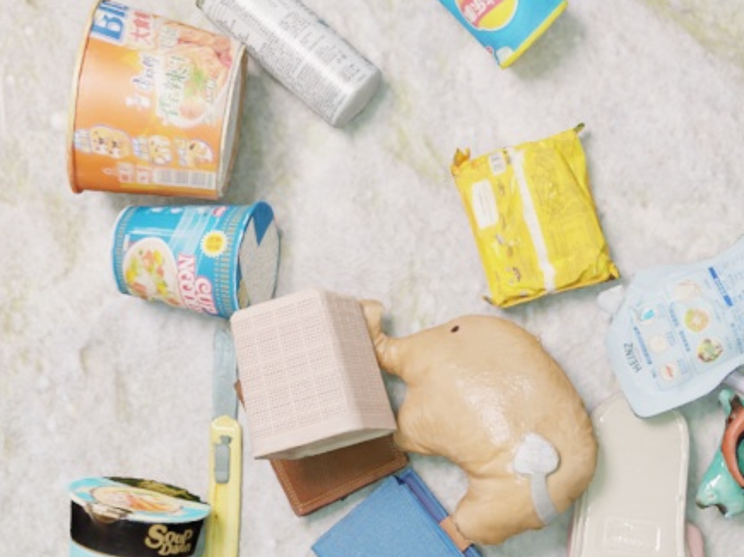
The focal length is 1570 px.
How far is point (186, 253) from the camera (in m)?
1.157
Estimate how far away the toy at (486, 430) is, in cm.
119.7
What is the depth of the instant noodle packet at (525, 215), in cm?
121.0
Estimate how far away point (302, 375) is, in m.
1.123
